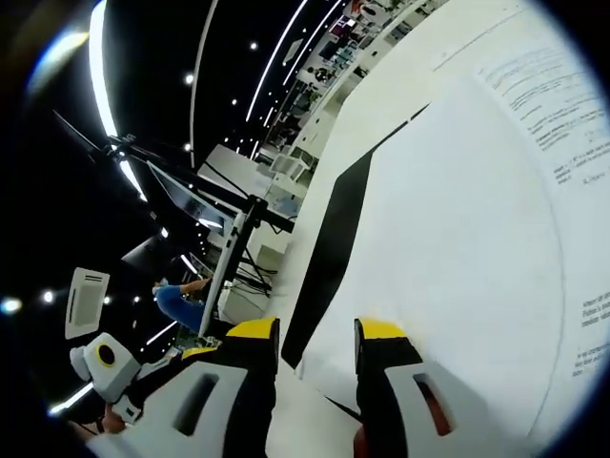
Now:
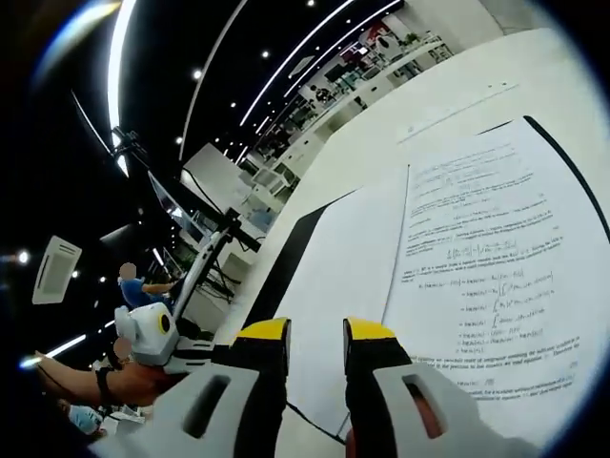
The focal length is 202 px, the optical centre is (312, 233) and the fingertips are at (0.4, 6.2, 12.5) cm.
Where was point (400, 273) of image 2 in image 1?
[550, 173]
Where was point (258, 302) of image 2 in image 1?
[306, 288]
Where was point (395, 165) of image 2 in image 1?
[441, 87]
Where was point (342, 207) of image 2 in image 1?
[398, 139]
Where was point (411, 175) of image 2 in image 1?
[480, 78]
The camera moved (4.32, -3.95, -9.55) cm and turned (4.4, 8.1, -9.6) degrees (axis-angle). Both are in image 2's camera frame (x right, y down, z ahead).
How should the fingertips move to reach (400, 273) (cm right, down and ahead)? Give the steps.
Match in image 1: (550, 173)
Lens distortion: too large to triangulate
Depth by eye: about 15.3 cm
Right of the camera: about 7.2 cm
Down from the camera: about 3.3 cm
Offset = (right, down, depth) - fingertips = (7.2, 3.3, 15.3) - (0.4, 6.2, 12.5) = (6.8, -2.9, 2.8) cm
Would the fingertips close on that exact spot? no
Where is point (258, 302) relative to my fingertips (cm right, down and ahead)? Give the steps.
Match in image 1: (306, 288)
Lens distortion: small
Corrected for the turn = (306, 288) rotated by (-4.4, -8.1, 9.6) degrees = (266, 302)
Shift in x = 266 - 258 = 8 px, too small to triangulate
Depth by eye: about 35.0 cm
Right of the camera: about -10.1 cm
Down from the camera: about 12.9 cm
Offset = (right, down, depth) - fingertips = (-10.1, 12.9, 35.0) - (0.4, 6.2, 12.5) = (-10.5, 6.7, 22.5) cm
Would the fingertips close on that exact spot? no
